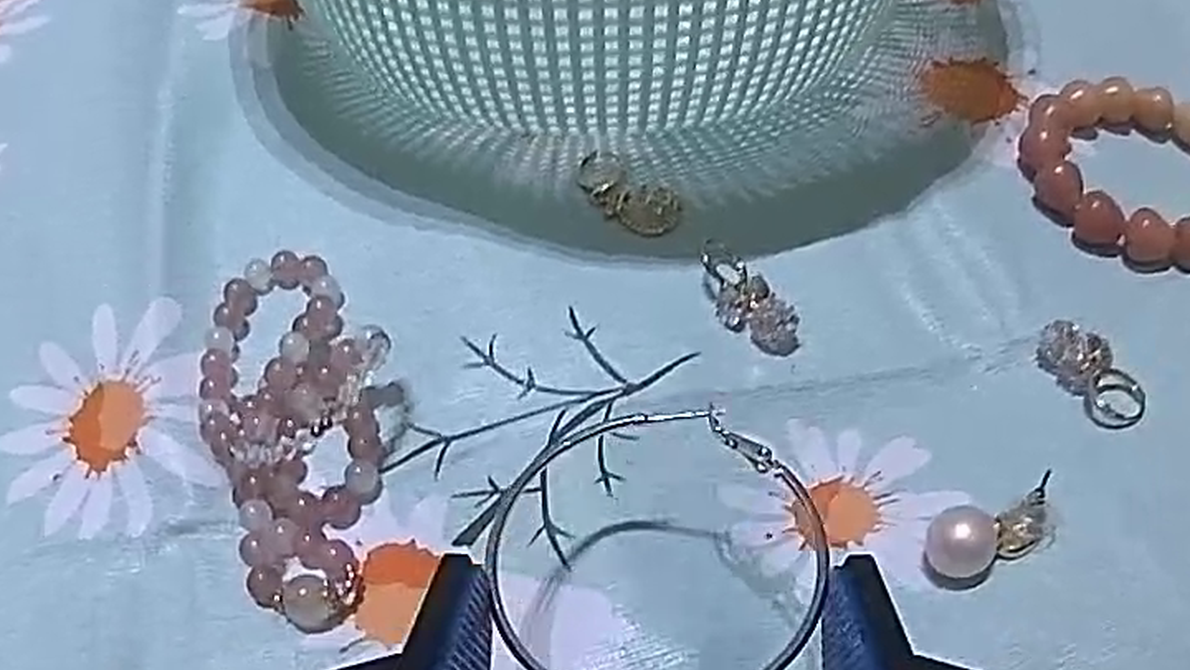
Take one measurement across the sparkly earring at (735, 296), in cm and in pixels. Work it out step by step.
Actual size ~ 2.5 cm
Opposite edges: (702, 269), (797, 345)
Size in pixels = sqrt((797 - 702)**2 + (345 - 269)**2) = 122 px
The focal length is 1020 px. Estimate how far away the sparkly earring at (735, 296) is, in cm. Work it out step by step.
Distance from the camera = focal length * actual size / size in pixels = 1020 * 2.5 / 122 = 20.9 cm
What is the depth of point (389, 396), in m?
0.18
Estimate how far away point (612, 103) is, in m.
0.21
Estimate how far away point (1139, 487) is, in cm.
16.5
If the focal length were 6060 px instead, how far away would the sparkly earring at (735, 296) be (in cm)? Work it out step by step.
Distance from the camera = focal length * actual size / size in pixels = 6060 * 2.5 / 122 = 124.2 cm
